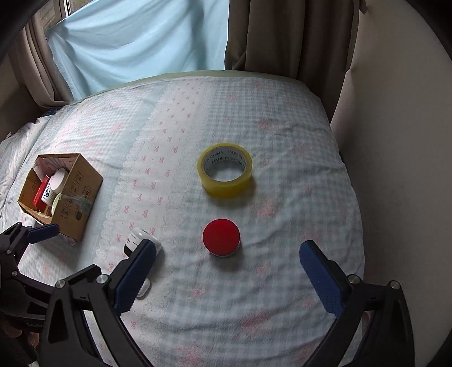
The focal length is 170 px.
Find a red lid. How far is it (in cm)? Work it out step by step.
Pixel: (220, 235)
Edges: (208, 224), (235, 250)
Apparent size = sqrt((235 - 208)**2 + (250 - 224)**2) = 37 px
Physical size ~ 5.3 cm
Distance = focal length * physical size / apparent size = 170 * 5.3 / 37 = 24.4 cm
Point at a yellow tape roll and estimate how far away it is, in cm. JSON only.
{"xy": [222, 152], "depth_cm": 31.9}
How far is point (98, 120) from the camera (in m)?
0.460
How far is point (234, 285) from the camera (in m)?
0.230
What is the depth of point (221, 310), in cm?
21.0
